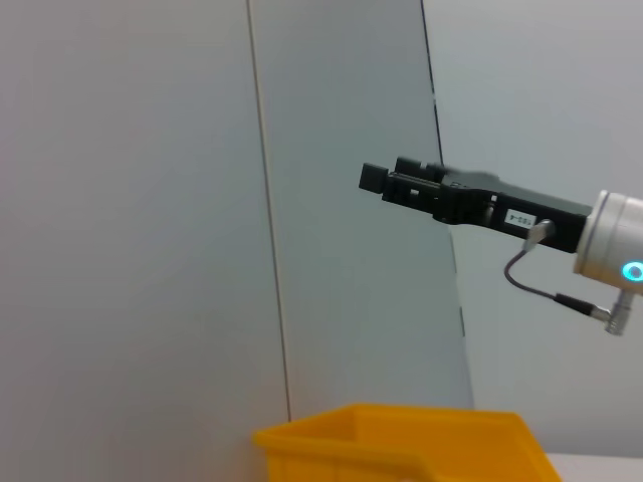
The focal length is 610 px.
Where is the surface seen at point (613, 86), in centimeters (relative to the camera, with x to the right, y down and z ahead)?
(40.5, -21.3, 83.8)

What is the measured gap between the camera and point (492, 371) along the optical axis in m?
0.900

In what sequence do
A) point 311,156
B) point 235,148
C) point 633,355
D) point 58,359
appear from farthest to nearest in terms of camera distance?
point 633,355 → point 311,156 → point 235,148 → point 58,359

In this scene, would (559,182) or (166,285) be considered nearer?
(166,285)

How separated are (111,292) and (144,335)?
4.5 cm

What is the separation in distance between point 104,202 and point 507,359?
2.087 ft

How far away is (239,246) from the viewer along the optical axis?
1.904ft

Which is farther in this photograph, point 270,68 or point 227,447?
point 270,68

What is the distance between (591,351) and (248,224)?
52.9cm

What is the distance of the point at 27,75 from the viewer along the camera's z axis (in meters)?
0.447

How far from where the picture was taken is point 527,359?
0.877 metres

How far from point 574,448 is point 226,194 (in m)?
0.610

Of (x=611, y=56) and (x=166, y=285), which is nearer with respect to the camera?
(x=166, y=285)

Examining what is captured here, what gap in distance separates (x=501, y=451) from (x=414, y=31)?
2.119 ft

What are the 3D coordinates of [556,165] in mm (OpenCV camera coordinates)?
(339, -110, 867)

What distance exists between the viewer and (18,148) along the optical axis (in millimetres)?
435

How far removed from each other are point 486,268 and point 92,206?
2.002 feet

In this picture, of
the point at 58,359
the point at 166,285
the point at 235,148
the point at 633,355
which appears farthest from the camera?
the point at 633,355

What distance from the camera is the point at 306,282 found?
0.650 metres

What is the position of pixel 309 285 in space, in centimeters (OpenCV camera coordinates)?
(-0.5, 4.5, 65.2)

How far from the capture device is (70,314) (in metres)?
0.447

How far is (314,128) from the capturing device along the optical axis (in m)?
0.700

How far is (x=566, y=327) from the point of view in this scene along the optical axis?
853 mm
